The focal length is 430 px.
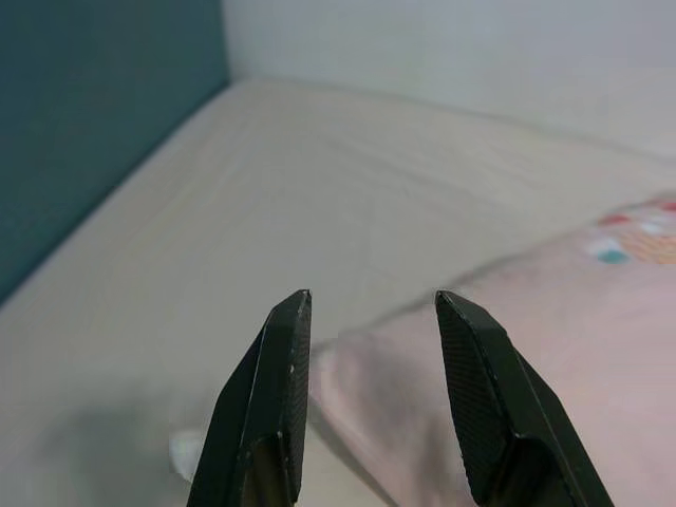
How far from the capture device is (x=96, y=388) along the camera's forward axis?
44.2cm

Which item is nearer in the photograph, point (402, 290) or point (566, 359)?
point (566, 359)

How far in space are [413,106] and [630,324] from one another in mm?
652

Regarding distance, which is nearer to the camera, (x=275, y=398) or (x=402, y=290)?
(x=275, y=398)

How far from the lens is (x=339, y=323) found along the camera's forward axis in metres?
0.504

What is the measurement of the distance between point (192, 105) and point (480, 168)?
545 mm

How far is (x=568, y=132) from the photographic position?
860 mm

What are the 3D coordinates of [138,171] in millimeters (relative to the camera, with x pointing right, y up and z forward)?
(-319, 125, 691)

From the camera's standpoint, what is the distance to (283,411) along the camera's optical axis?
72 mm

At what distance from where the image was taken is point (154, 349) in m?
0.476

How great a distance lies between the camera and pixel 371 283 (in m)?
0.547

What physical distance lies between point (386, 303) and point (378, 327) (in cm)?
14.1

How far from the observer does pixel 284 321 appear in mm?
93

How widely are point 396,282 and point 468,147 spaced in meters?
0.376

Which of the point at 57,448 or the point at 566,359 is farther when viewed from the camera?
the point at 57,448

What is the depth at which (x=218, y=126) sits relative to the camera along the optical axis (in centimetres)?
79.8

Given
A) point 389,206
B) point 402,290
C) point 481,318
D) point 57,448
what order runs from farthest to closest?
point 389,206, point 402,290, point 57,448, point 481,318

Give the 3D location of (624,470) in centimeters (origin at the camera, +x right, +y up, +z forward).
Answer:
(17.0, -13.0, 25.2)

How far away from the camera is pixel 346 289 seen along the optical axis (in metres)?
0.540

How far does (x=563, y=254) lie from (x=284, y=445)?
405mm

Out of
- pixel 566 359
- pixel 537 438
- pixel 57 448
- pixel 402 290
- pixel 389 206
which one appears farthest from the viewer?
pixel 389 206

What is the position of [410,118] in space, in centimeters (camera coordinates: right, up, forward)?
(14.4, 25.5, 84.0)

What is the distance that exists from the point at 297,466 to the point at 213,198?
2.051 ft
